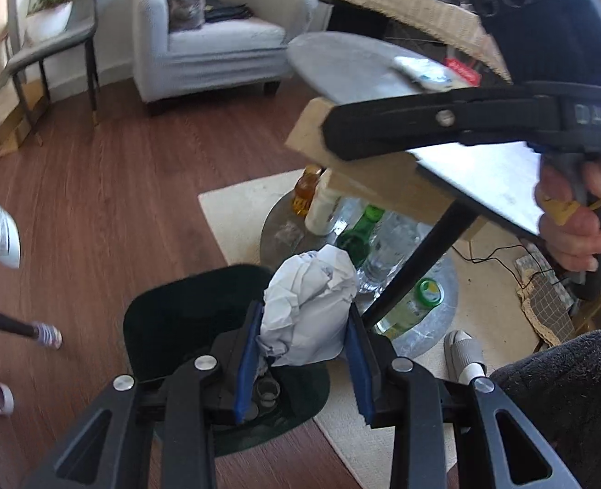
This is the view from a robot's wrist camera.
- depth of point [369, 381]: 75 mm
- farthest of point [395, 309] and point [467, 404]: point [395, 309]
- Distance (point [467, 404], point [238, 366]): 70 mm
- point [238, 366] depth value: 78 mm
